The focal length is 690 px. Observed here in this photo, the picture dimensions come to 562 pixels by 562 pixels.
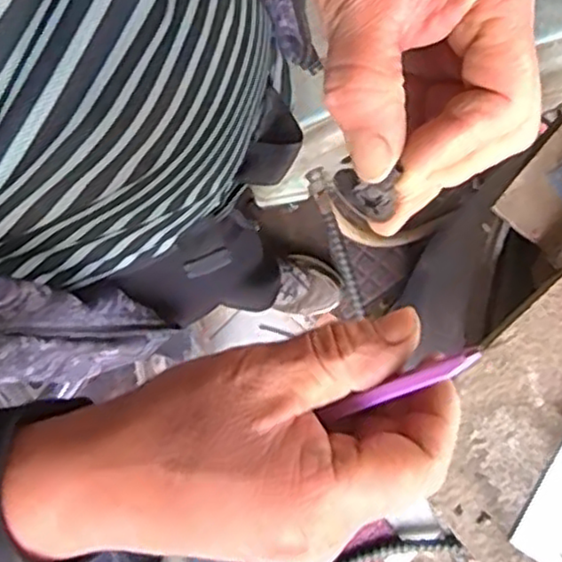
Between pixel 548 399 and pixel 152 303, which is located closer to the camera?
pixel 548 399

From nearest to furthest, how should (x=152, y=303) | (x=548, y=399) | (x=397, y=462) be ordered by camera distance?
1. (x=397, y=462)
2. (x=548, y=399)
3. (x=152, y=303)

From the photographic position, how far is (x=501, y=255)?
49.6 centimetres

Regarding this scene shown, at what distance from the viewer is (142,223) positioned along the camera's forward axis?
40.3cm

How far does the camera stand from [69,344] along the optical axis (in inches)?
17.87

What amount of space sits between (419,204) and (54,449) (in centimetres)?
15.4

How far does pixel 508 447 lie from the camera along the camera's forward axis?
44.9cm

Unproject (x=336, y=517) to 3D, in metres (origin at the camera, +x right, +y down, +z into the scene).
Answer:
(0.019, 0.074, 0.235)

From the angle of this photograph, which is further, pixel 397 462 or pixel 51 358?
pixel 51 358

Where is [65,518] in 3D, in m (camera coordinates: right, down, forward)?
(-0.071, 0.078, 0.264)

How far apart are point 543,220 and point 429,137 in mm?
297

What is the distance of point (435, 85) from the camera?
25.8 centimetres

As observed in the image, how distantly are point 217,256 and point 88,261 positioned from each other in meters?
0.099

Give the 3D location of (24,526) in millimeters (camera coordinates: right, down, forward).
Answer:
(-85, 81, 267)

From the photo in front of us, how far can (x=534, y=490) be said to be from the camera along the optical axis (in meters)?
0.446

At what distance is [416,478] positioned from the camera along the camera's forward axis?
9.55 inches

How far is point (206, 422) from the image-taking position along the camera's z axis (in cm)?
24.8

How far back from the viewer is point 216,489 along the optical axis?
0.240 m

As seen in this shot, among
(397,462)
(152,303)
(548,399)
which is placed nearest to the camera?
(397,462)

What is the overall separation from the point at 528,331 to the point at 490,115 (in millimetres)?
268
